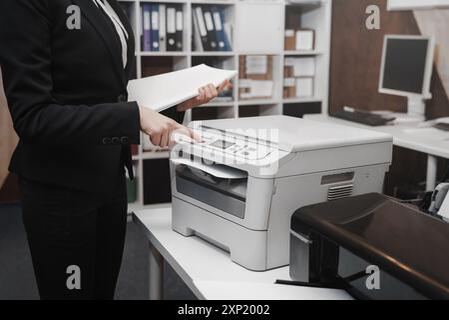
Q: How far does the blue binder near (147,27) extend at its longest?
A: 0.26 m
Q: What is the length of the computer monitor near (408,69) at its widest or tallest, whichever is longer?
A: 0.42 m
